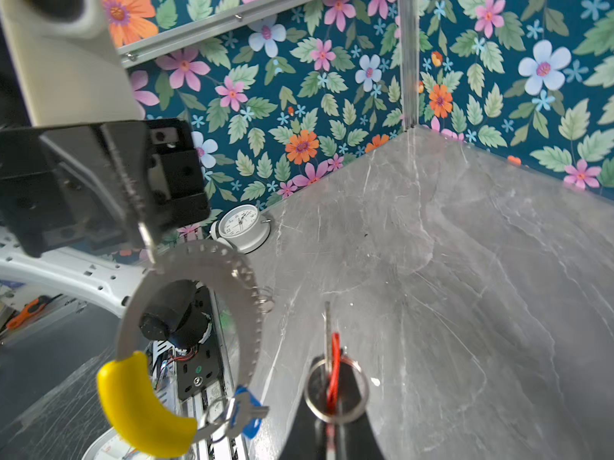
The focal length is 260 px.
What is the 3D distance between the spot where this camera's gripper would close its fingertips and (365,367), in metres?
0.32

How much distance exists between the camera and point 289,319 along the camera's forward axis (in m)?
0.47

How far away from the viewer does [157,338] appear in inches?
16.31

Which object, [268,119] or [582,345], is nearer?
[582,345]

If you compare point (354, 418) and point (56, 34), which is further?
point (56, 34)

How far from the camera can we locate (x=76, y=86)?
149mm

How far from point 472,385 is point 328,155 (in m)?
0.65

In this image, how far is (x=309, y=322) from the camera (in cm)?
45.2

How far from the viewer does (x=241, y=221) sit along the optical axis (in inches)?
24.83

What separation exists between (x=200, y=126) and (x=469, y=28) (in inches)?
25.72

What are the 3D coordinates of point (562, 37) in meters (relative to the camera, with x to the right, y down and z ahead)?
(0.451, -0.320, 0.407)

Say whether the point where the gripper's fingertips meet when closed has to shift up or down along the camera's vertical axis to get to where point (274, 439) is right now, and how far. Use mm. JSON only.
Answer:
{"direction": "down", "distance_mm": 212}

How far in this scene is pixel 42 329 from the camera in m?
0.64

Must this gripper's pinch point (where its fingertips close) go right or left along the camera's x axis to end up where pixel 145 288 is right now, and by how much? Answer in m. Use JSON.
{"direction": "left", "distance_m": 0.074}

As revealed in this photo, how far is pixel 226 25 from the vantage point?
1.710 ft

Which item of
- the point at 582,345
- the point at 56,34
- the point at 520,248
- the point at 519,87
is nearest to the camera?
the point at 56,34

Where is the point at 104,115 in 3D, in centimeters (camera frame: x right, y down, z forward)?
(-12.0, -6.4, 16.4)

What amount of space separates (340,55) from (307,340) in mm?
651

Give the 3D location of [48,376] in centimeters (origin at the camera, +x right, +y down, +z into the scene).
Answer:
(-48.0, 25.6, 54.1)

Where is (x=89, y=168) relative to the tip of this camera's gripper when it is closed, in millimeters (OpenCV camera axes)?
(-102, -73, 25)

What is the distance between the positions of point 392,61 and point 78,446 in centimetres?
101.2

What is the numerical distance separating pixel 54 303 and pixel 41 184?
0.73 m

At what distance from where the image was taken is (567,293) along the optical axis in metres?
0.35

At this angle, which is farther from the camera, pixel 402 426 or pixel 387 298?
pixel 387 298

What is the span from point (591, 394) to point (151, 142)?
0.49 m

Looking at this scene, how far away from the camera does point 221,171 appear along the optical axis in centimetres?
69.9

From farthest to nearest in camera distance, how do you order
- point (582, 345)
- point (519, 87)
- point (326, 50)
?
point (326, 50) > point (519, 87) > point (582, 345)
